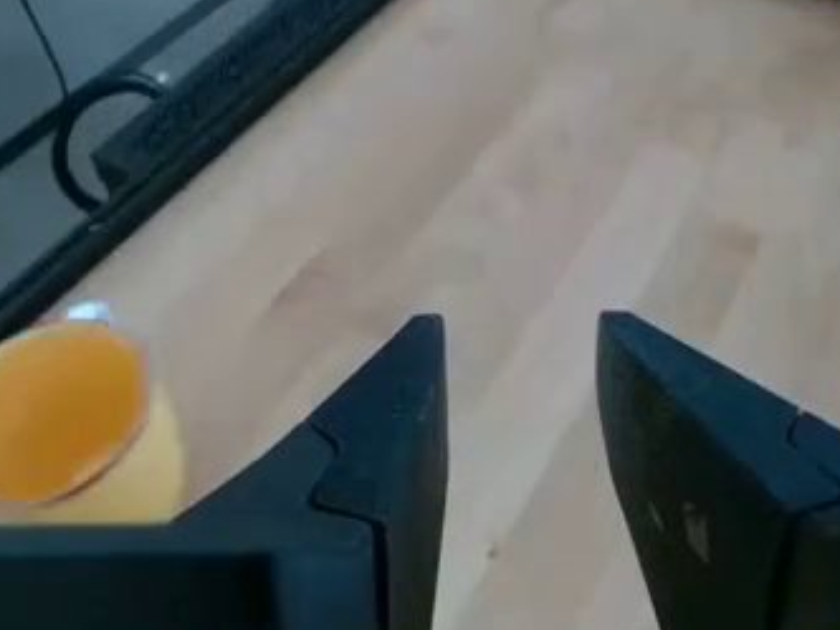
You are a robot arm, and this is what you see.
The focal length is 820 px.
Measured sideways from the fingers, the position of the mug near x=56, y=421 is 179 millimeters left.
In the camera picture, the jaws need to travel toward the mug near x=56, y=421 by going down.
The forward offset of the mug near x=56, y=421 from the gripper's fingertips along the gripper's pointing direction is 206 millimeters.
